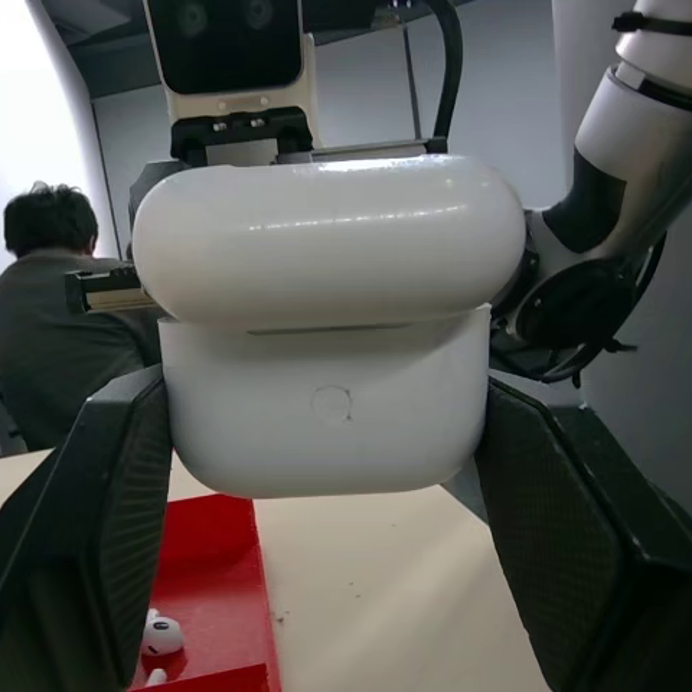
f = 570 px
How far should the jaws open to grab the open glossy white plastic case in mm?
51
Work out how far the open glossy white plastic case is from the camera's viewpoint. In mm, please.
85
